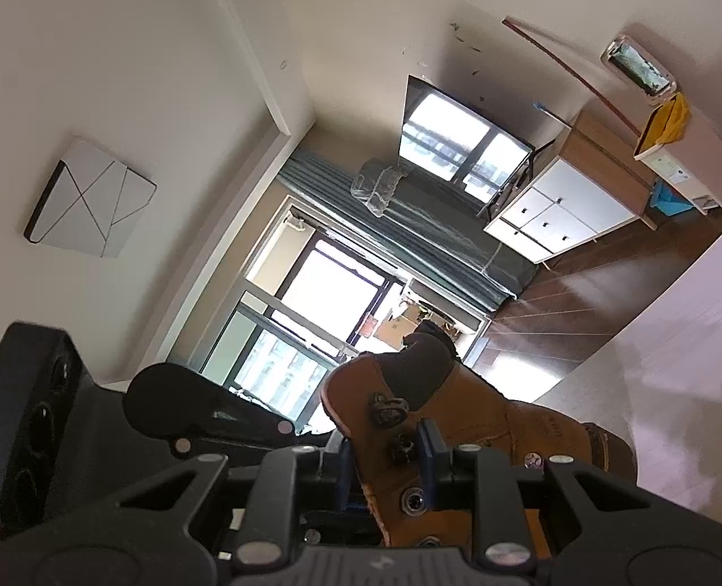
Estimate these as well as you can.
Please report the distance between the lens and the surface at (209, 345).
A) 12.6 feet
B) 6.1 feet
A)
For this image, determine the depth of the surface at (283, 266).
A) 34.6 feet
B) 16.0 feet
B)
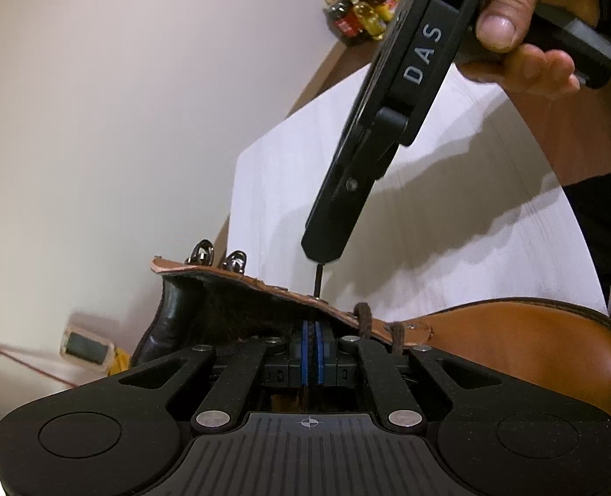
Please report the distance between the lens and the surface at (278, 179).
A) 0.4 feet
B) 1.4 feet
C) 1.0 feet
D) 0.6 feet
B)
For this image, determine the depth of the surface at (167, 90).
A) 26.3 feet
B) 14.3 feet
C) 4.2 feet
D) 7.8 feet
C)
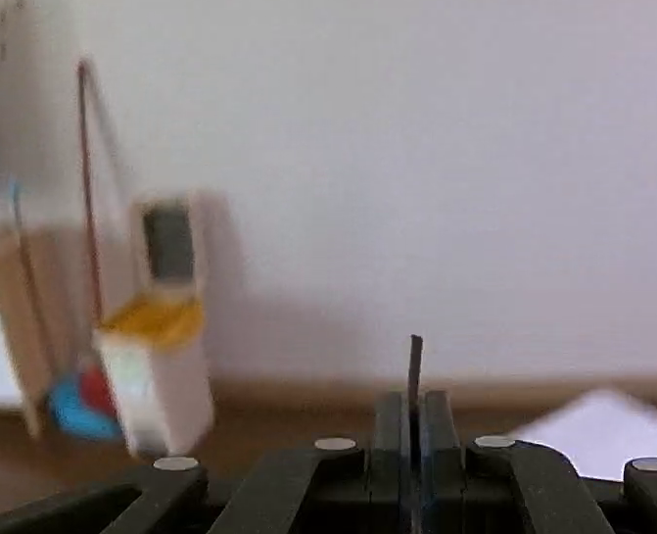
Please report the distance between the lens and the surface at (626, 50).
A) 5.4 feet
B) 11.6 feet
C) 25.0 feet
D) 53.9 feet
A)
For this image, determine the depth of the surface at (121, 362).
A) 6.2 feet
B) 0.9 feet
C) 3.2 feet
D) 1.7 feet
A)
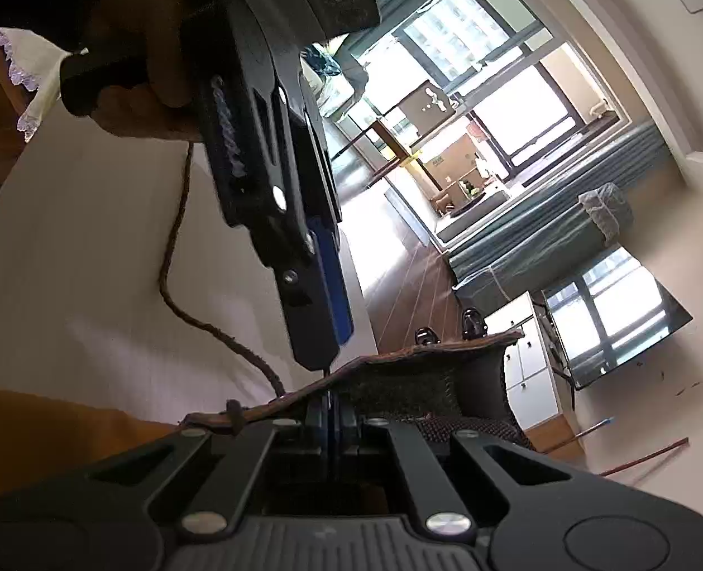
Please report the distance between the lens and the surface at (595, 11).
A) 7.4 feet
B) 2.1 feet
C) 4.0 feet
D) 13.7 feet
A)
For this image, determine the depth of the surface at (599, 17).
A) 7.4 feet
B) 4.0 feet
A)
